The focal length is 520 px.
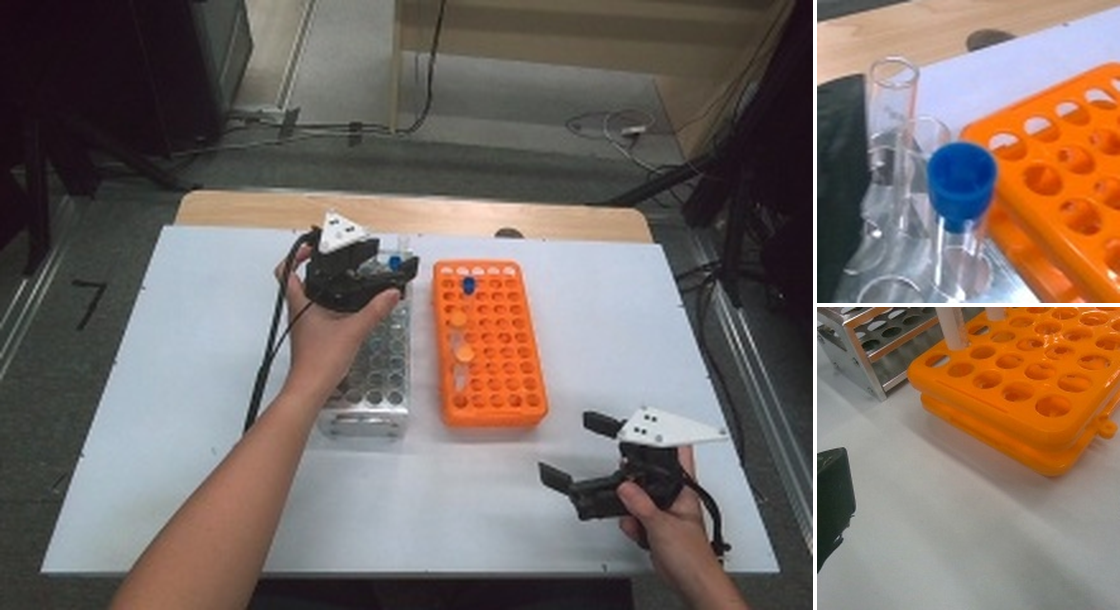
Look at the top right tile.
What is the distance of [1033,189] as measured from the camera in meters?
0.229

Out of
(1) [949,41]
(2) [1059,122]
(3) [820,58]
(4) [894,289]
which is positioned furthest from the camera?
(1) [949,41]

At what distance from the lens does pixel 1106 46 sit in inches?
15.65

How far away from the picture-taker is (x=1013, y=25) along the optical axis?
0.432m

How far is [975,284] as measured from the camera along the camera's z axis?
157 mm

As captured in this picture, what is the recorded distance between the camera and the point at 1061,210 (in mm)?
218

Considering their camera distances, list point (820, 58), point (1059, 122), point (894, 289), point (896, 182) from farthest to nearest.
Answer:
point (820, 58)
point (1059, 122)
point (896, 182)
point (894, 289)

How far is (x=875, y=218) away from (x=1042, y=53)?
0.803 ft

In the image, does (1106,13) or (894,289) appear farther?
(1106,13)

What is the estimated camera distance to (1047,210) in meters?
0.213

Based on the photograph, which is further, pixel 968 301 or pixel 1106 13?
pixel 1106 13

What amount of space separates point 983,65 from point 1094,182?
0.152m

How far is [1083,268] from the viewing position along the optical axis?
199 millimetres

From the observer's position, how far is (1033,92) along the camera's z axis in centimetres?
34.4

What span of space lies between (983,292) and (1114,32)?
1.028ft

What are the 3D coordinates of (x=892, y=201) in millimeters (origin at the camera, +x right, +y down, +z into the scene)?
(-25, 16, 172)

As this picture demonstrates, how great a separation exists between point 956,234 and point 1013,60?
0.818ft

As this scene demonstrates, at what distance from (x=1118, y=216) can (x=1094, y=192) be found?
0.047 feet

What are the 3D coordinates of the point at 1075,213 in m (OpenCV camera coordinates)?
(0.045, 0.025, 0.219)

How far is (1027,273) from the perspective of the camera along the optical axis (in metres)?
0.226

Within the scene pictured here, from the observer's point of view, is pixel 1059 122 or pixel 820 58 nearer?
pixel 1059 122

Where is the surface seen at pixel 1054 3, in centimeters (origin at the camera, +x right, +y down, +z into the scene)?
(7.9, -13.6, 46.6)
